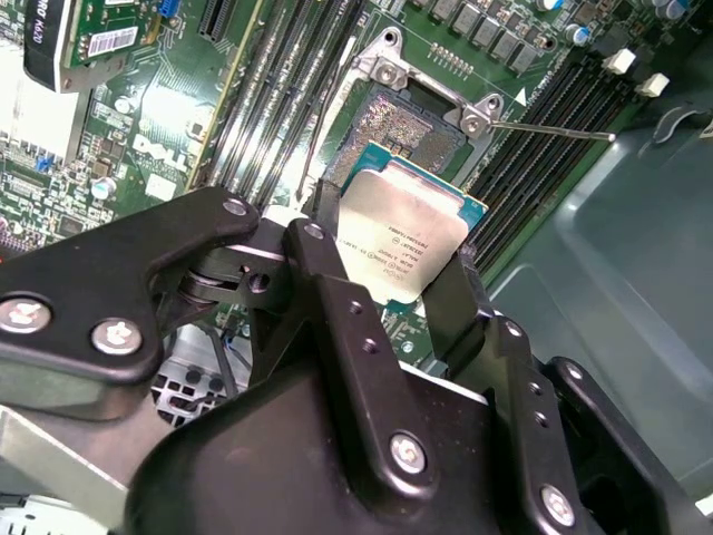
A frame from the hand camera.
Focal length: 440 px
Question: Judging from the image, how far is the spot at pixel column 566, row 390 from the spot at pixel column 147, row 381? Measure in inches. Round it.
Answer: 4

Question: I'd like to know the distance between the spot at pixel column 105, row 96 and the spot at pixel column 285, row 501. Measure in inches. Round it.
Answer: 8

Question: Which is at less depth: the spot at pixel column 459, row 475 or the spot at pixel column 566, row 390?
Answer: spot at pixel column 459, row 475

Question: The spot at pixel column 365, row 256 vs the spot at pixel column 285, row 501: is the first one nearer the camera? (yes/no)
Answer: No

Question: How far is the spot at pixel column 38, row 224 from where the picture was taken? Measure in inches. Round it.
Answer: 9

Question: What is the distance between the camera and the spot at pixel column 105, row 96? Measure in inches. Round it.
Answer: 8

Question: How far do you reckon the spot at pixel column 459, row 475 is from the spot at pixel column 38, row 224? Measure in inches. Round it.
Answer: 10

